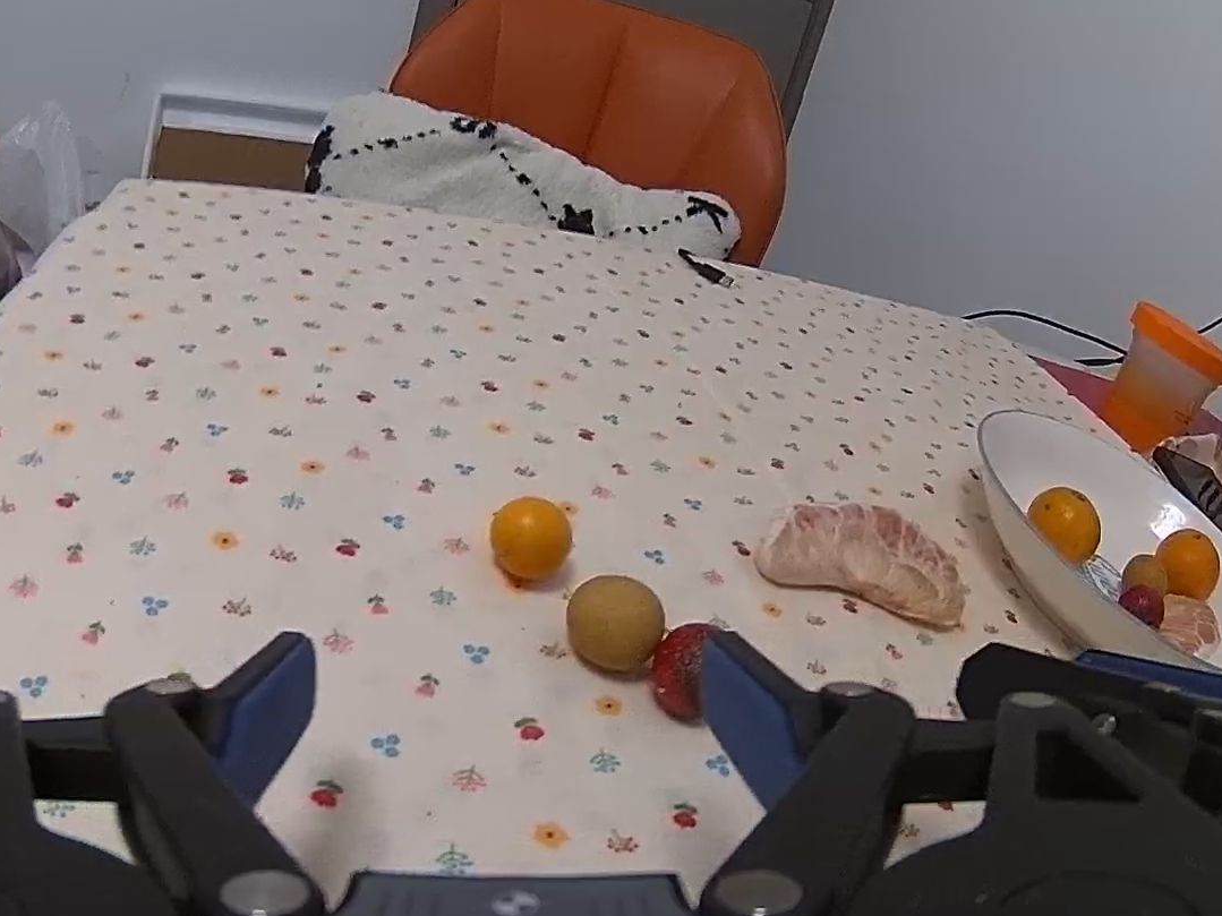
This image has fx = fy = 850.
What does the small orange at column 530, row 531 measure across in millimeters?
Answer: 25
